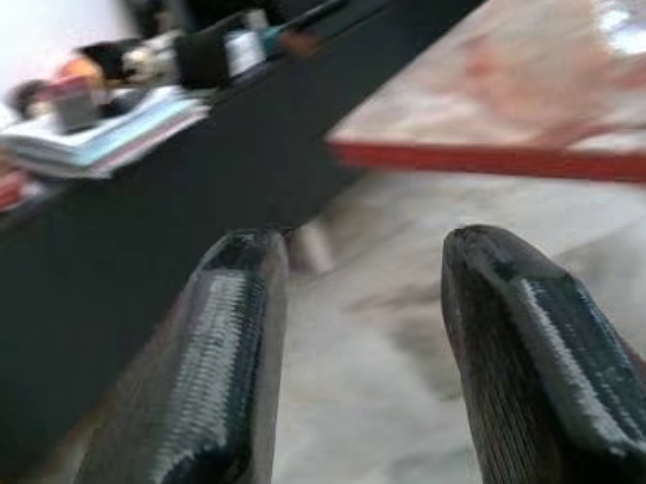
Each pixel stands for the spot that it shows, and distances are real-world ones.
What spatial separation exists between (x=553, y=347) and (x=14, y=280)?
0.98 meters

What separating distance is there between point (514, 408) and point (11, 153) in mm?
1172

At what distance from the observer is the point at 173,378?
0.06 meters

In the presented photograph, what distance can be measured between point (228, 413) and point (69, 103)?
1.04 meters

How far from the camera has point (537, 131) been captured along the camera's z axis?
1.040ft

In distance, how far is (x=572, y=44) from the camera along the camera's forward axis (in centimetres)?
40.3

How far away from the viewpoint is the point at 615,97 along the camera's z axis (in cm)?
32.3

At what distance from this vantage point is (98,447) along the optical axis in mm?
62

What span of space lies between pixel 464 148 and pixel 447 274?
24.6cm

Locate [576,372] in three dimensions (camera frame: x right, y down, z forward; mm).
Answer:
(24, 13, 62)

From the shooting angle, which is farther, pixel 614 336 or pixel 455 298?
pixel 455 298

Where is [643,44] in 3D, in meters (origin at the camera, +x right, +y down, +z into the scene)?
(0.188, -0.116, 0.363)

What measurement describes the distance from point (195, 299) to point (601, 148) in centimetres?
26.6

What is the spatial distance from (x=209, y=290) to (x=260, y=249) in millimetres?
13

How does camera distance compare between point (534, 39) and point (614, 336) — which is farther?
point (534, 39)

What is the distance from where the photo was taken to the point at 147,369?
0.07 m

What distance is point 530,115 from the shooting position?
1.092ft

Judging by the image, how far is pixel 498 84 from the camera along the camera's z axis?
38.0 centimetres

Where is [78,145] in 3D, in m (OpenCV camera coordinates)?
(-0.362, -0.143, 0.927)

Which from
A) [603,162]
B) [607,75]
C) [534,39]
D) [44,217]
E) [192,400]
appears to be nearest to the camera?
[192,400]

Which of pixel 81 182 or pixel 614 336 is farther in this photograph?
pixel 81 182

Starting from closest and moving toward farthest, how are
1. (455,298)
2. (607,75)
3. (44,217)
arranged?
(455,298) → (607,75) → (44,217)

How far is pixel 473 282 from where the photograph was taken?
0.08 metres
